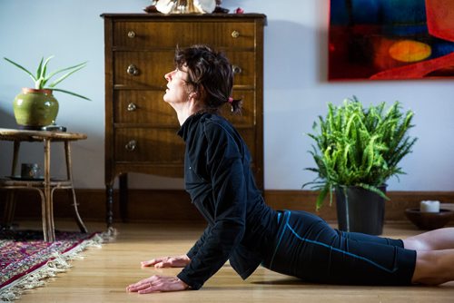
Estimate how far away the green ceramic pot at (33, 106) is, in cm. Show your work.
Edges: (12, 107), (59, 107)
Physical size ≈ 22.3 cm
Size in pixels = 59 - 12 = 47 px
Focal length ≈ 720 px
Depth = focal length × physical size / size in pixels = 720 × 22.3 / 47 = 341.6 cm
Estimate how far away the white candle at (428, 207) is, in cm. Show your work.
Edges: (419, 206), (440, 206)
Physical size ≈ 11.1 cm
Size in pixels = 440 - 419 = 21 px
Depth = focal length × physical size / size in pixels = 720 × 11.1 / 21 = 380.6 cm
